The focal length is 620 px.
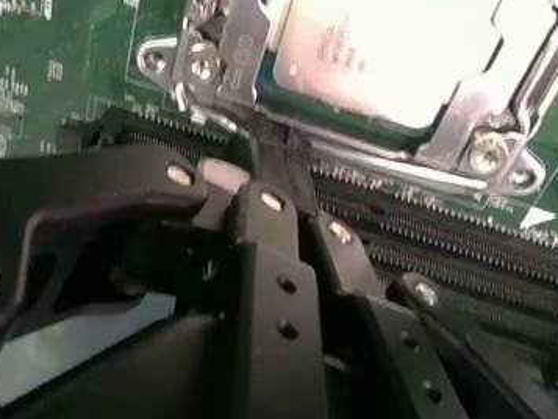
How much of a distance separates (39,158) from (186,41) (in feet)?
0.198

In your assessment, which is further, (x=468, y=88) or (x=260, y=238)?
(x=468, y=88)

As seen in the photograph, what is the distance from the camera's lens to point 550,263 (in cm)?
16.6

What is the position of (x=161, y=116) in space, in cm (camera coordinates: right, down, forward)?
(-3.0, -2.4, 15.8)

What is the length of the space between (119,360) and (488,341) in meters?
0.071

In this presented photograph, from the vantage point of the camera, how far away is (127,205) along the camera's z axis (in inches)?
3.77

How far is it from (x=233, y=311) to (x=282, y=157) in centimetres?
6.4

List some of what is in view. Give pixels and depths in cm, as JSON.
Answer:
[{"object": "silver-grey square cpu", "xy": [402, 14], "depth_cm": 13.0}]

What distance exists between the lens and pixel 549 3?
0.127m

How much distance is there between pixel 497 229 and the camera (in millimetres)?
164

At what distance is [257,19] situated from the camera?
0.441ft

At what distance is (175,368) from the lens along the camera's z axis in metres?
0.077

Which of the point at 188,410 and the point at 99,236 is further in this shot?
the point at 99,236

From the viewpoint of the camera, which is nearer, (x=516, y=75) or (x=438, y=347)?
(x=438, y=347)

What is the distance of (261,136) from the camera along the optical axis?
15.0 centimetres

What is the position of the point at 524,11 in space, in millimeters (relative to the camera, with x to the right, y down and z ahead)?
(49, -40, 128)

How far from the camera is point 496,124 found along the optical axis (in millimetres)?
145
